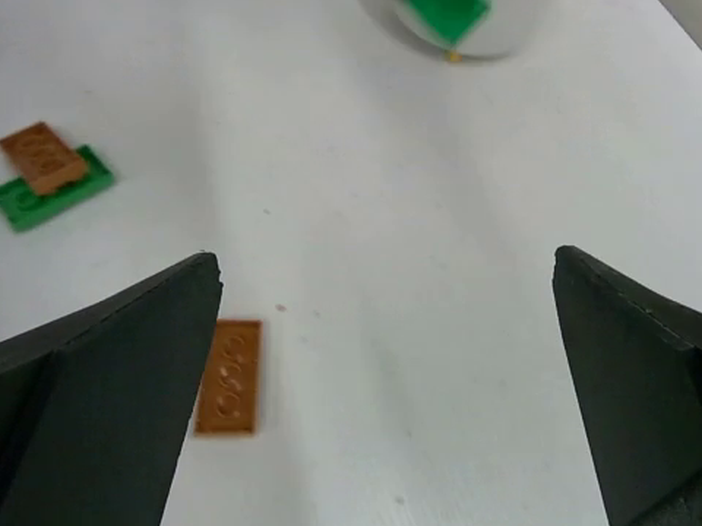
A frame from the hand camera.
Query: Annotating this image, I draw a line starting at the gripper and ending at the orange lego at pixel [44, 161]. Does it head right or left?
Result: left
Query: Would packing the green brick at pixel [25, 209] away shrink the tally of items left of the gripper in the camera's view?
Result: yes
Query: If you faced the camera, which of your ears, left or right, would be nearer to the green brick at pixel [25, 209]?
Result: right
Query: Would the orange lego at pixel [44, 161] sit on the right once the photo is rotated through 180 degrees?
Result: yes
